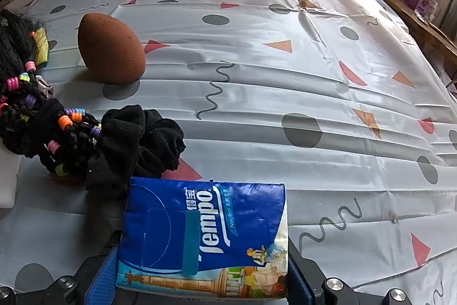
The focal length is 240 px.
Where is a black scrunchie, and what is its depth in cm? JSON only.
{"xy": [136, 143], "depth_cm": 9.8}
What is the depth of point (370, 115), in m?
0.165
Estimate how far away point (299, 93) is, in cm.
17.1
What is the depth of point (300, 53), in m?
0.200
